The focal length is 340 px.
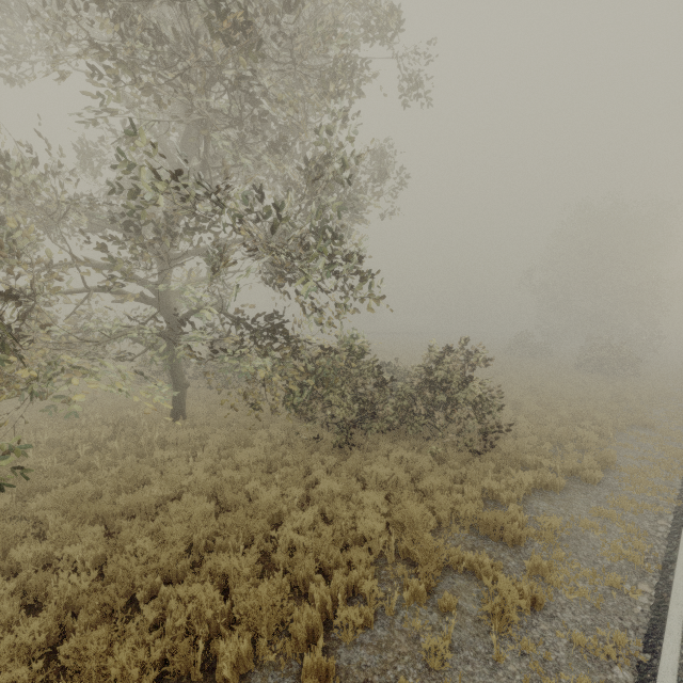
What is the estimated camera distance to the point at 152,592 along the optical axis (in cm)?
545

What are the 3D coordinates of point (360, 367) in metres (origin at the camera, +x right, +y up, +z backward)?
(0.64, -0.90, -11.73)

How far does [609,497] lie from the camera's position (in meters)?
8.93

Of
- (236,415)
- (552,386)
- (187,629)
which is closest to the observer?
(187,629)

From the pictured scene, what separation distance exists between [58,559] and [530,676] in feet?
25.2

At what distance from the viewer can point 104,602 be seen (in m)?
4.79

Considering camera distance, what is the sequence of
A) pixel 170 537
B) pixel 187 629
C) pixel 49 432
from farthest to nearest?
pixel 49 432 > pixel 170 537 > pixel 187 629

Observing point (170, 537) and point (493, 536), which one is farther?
point (493, 536)

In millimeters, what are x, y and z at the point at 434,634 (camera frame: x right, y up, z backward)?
(1339, -4202, -4898)

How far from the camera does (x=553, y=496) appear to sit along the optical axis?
8.88 m

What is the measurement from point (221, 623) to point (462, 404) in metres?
8.58

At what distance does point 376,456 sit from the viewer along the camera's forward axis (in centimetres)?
1053

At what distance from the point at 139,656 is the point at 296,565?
2.72 metres

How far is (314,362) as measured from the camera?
32.1 feet

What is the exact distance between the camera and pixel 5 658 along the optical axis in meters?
3.82

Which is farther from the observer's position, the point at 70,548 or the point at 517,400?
the point at 517,400

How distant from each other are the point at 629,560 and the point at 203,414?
12.9 m

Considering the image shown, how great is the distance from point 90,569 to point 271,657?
355 centimetres

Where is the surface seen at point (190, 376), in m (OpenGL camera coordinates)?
(-7.70, -1.77, -17.42)

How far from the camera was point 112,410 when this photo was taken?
39.3ft

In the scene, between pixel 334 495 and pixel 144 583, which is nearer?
pixel 144 583

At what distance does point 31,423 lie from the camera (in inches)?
424
